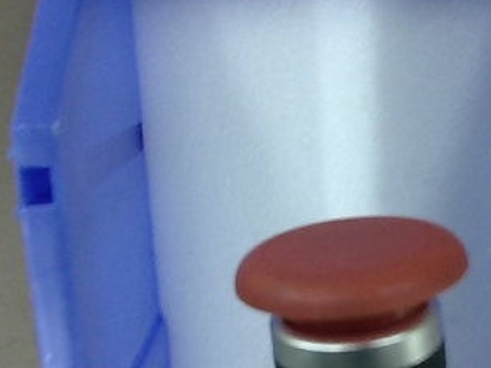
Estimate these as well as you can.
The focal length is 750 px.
The true length of the red button @ <344, 276>, not its pixel size, is 1.6 in.
